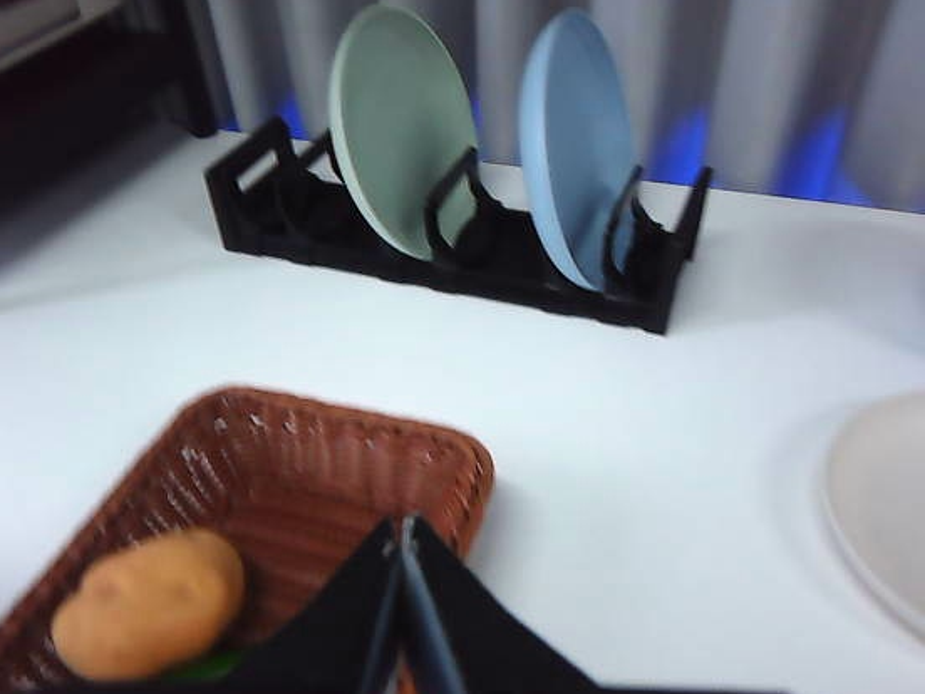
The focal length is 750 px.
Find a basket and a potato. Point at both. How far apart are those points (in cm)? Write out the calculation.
Basket: pixel (307, 480), depth ≈ 46.6 cm
Potato: pixel (151, 602), depth ≈ 34.7 cm
Difference across the image ≈ 7.0 cm
Depth difference = 46.6 - 34.7 = 11.9 cm
Distance = √(difference across the image² + depth difference²) = √(7.0² + 11.9²) = 13.8 cm
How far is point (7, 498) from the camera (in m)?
0.506
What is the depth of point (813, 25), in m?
0.621
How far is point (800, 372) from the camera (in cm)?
53.0
